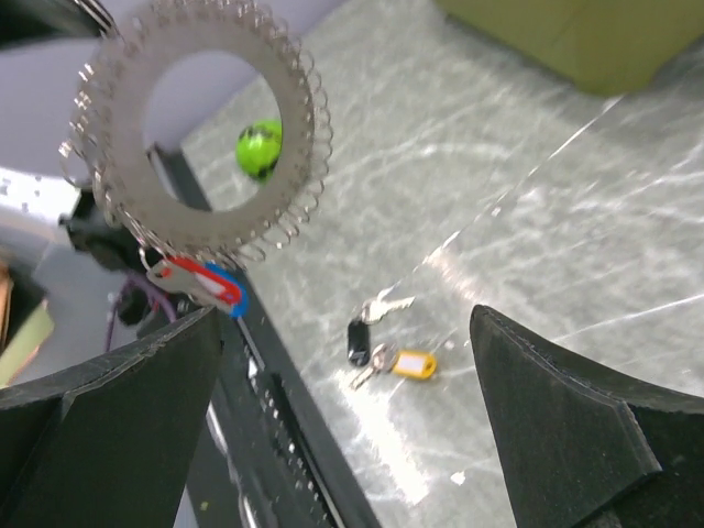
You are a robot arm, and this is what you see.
Prompt: What's the z-distance of point <195, 188> from the camera? Answer in cm.
Response: approximately 66.7 cm

Prompt: Estimate the distance from the camera to point <433, 315>. Answer in cm.
Response: approximately 40.6 cm

Prompt: Can you tell how far point <172, 438> is from the camera? Answer in cm.
Response: approximately 11.0 cm

Prompt: Report the depth value at point <505, 438>. Answer in cm.
Response: approximately 11.6 cm

Prompt: what depth is point <81, 461> at
Answer in cm.
Response: approximately 7.6 cm

Prompt: Tell me if point <359, 144> is nearer to the camera than 40 cm. (Y/N)
Response: N

Prompt: I'd like the distance from the camera to point <499, 101>. Answer in cm.
Response: approximately 49.3 cm

